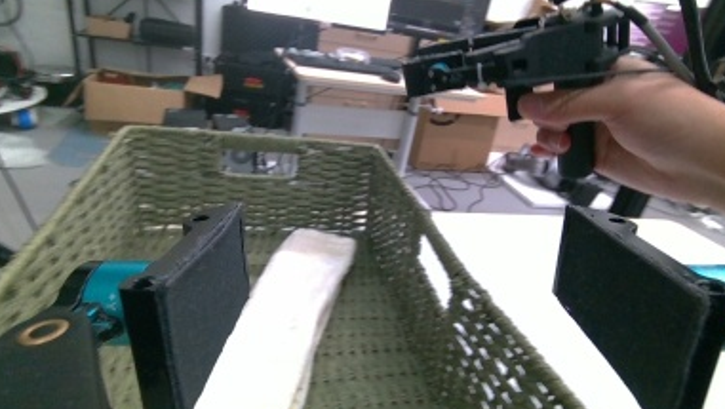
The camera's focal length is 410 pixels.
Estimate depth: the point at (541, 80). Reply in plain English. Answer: The point at (541, 80) appears at a camera distance of 0.240 metres.
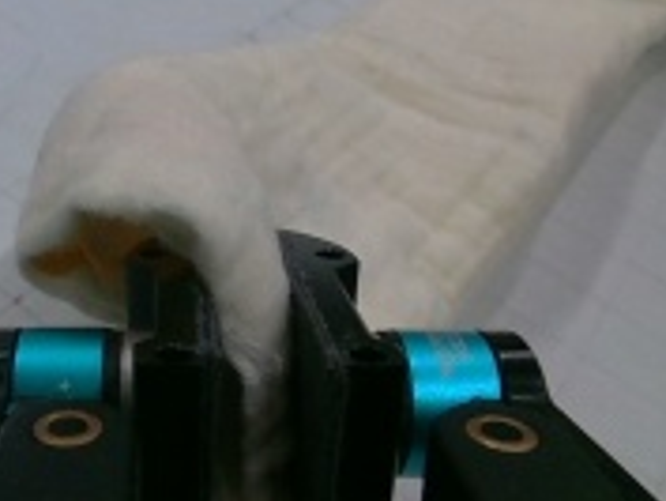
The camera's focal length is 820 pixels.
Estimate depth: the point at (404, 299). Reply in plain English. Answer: The point at (404, 299) appears at a camera distance of 0.169 metres.
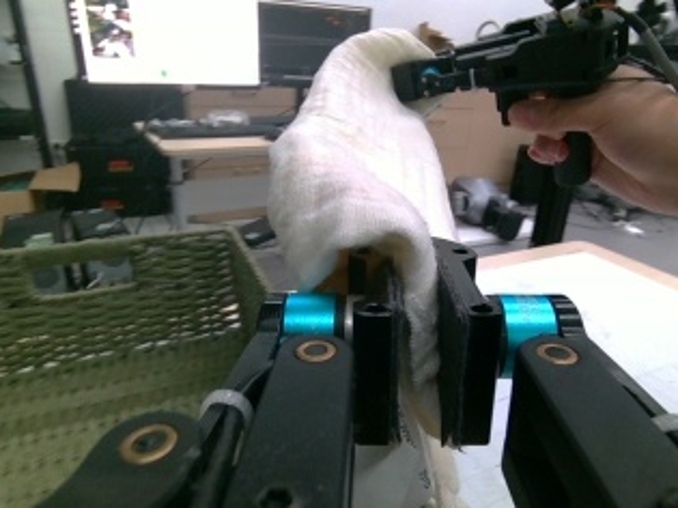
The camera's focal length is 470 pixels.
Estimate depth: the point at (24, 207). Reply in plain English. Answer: The point at (24, 207) appears at a camera distance of 2.265 metres.
